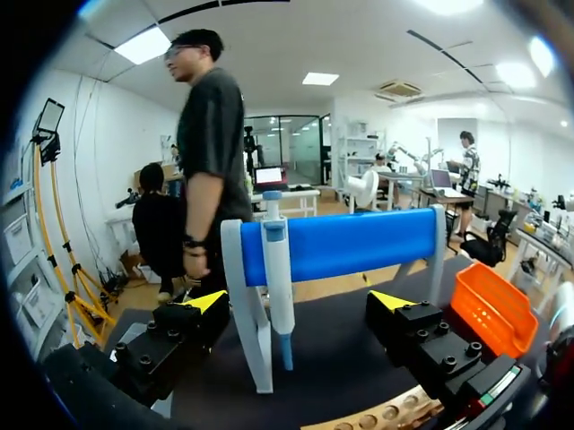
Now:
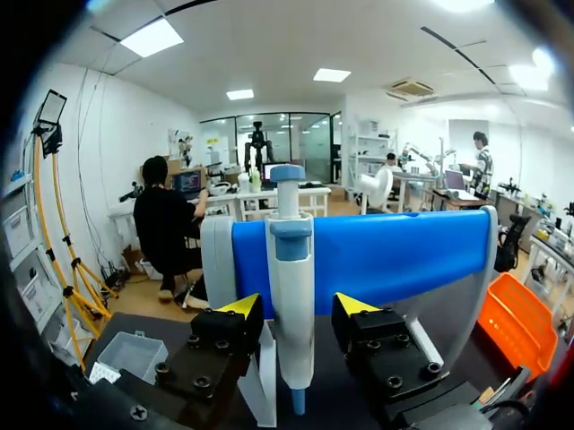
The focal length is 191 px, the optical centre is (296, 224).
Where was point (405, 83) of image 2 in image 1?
[393, 85]
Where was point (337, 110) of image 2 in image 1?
[326, 112]
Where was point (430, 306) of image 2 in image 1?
[406, 293]
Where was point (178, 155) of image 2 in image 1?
[170, 160]
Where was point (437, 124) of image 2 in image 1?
[425, 124]
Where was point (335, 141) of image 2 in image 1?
[325, 143]
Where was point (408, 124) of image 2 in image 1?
[397, 124]
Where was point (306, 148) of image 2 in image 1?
[296, 150]
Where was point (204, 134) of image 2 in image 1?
hidden
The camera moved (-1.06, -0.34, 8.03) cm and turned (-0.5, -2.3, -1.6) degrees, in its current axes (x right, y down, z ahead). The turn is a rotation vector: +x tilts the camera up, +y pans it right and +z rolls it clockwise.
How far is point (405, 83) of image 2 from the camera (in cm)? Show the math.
In image 1: (393, 85)
Lens distortion: too large to triangulate
Estimated depth ≈ 241.6 cm
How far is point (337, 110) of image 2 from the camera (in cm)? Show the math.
In image 1: (326, 112)
Lens distortion: too large to triangulate
Estimated depth ≈ 454.3 cm
